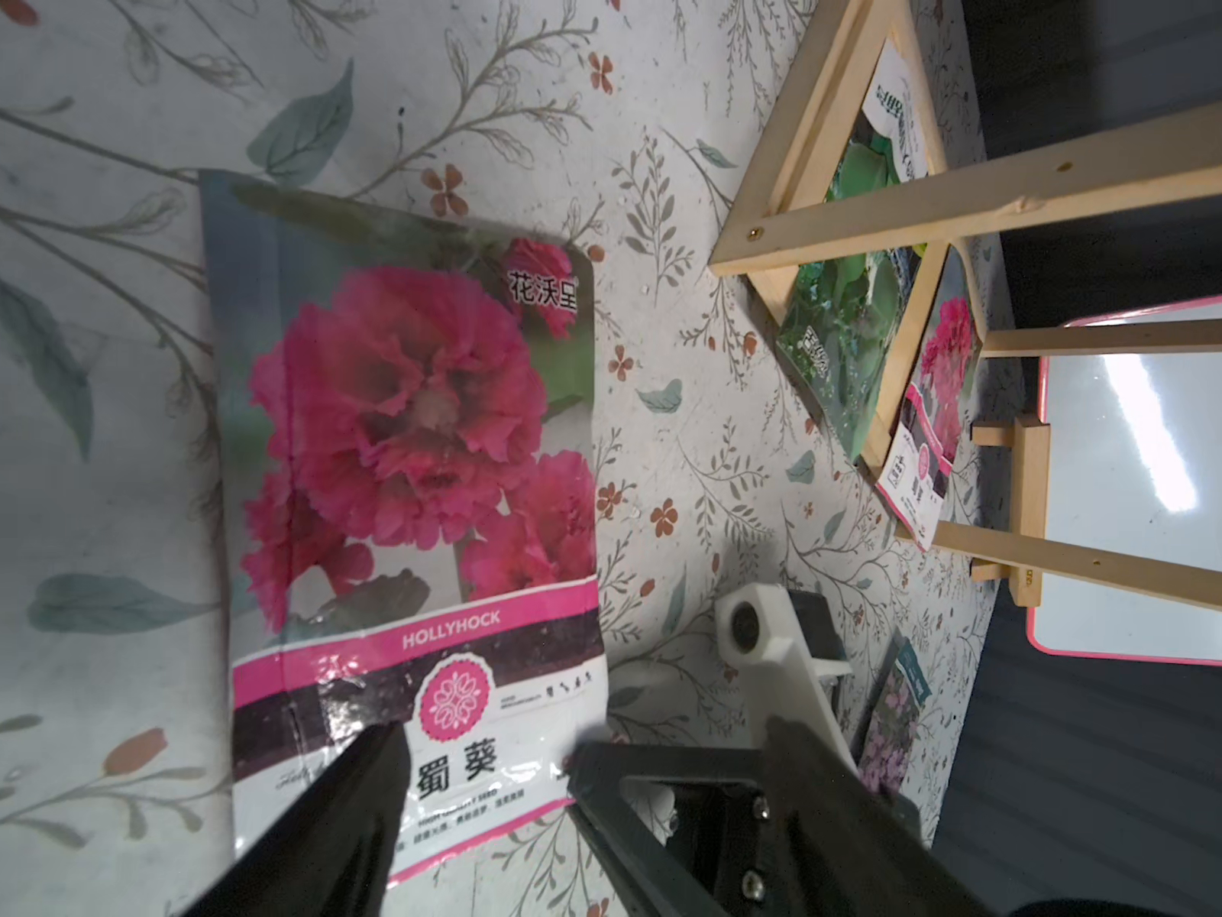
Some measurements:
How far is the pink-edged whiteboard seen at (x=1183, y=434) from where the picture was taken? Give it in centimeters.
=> 42.9 cm.
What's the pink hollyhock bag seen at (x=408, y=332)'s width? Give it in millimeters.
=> 108 mm.
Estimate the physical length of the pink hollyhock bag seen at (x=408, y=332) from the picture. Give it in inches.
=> 7.0 in.
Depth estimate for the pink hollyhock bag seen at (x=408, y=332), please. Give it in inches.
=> 5.4 in.
